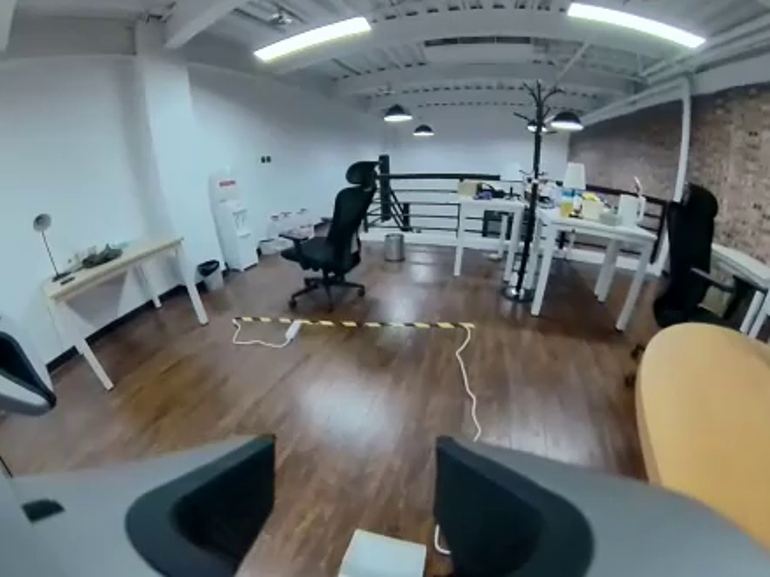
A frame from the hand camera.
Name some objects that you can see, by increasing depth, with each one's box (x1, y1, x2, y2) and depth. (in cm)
- black office chair: [281, 161, 377, 310], 184.7 cm
- white desk: [454, 196, 524, 281], 200.0 cm
- black coat rack: [503, 81, 563, 303], 204.8 cm
- black trash bin: [196, 260, 223, 291], 248.2 cm
- white water dispenser: [210, 170, 258, 270], 273.1 cm
- gray trash can: [384, 233, 405, 261], 278.0 cm

